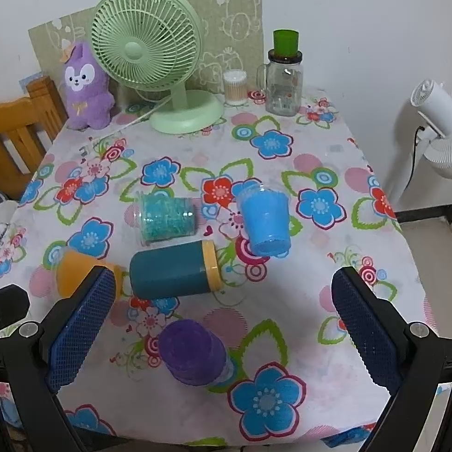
### If you swept your eyes down from the top edge of the picture, which of the purple cup near [193, 351] or the orange cup near [72, 277] would you come to first?
[A] the orange cup
[B] the purple cup
A

### Would pushing the light blue cup near [266, 219] to the left, as seen from the camera, move it toward the orange cup near [72, 277]?
[A] no
[B] yes
B

### If a sheet were pulled sideways across the picture so it covered the purple cup near [193, 351] before the orange cup near [72, 277], which side would it come from, left or right?
[A] right
[B] left
A

### If a card slides sideways across the lens and the purple cup near [193, 351] is still visible after the light blue cup near [266, 219] is hidden, which side did the card come from, right or left?
[A] left
[B] right
B

